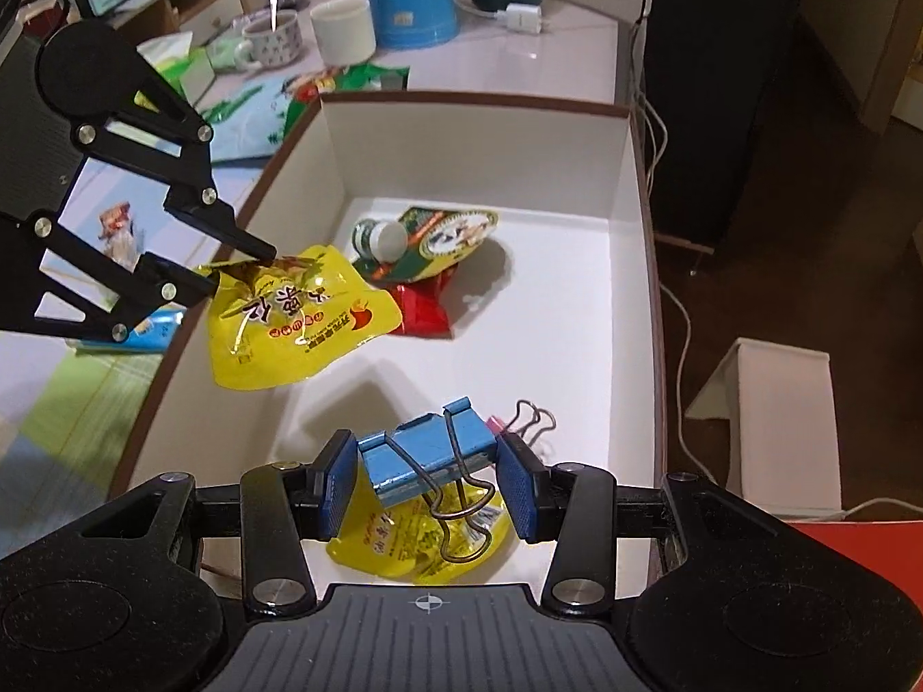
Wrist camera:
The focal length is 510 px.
The yellow snack pouch @ (283, 319) is roughly 0.082 m across.
